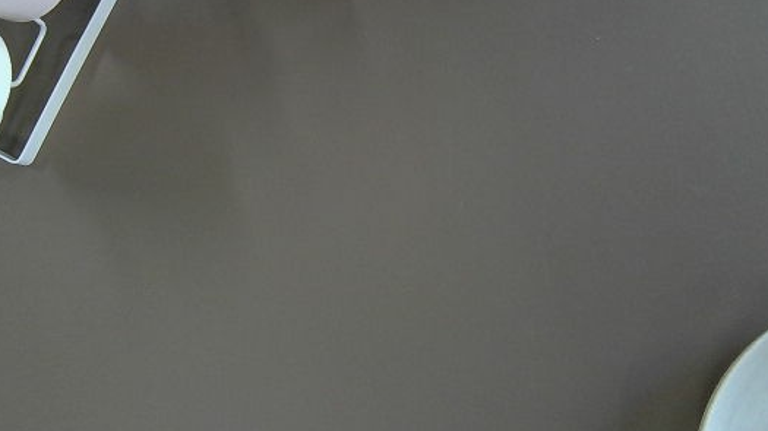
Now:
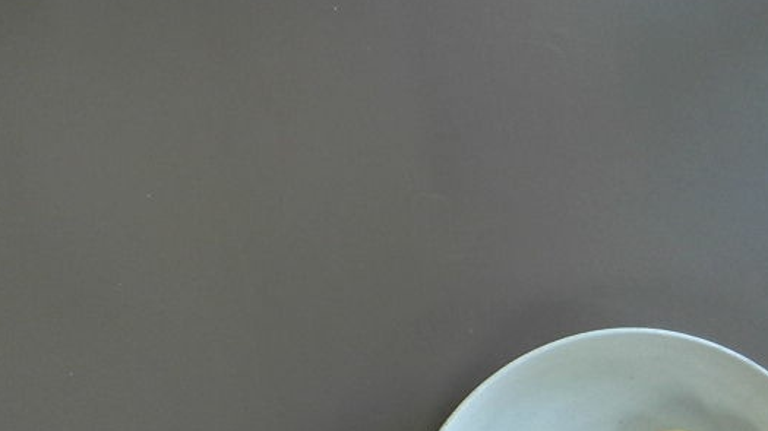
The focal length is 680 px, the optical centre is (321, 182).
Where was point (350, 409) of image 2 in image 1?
[637, 361]
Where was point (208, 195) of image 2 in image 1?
[507, 198]
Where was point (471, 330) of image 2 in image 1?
[736, 295]
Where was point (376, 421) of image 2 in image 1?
[660, 370]
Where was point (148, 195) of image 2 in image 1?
[459, 201]
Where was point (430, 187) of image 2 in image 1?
[692, 180]
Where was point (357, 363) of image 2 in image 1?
[640, 325]
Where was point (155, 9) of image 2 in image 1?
[449, 53]
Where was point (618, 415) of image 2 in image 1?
out of view
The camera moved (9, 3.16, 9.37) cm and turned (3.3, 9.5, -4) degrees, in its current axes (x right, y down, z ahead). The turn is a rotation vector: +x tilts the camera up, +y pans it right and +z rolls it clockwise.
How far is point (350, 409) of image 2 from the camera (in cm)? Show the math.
Match in image 1: (637, 361)
Lens distortion: small
Corrected for the turn = (637, 361) rotated by (-3.3, -9.5, 4) degrees = (499, 409)
Shift in x = 499 - 350 = 149 px
Pixels from centre = 499 - 321 = 178 px
Depth = (focal length * move right - pixels from centre * move ahead) / shift = (680 * 9 - 178 * 9.37) / 149 = (6120 - 1667.86) / 149 = 4452.14 / 149 = 29.9 cm
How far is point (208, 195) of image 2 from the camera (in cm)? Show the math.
Match in image 1: (507, 198)
Lens distortion: small
Corrected for the turn = (507, 198) rotated by (-3.3, -9.5, 4) degrees = (388, 245)
Shift in x = 388 - 208 = 180 px
Pixels from centre = 388 - 321 = 67 px
Depth = (focal length * move right - pixels from centre * move ahead) / shift = (680 * 9 - 67 * 9.37) / 180 = (6120 - 627.79) / 180 = 5492.21 / 180 = 30.5 cm
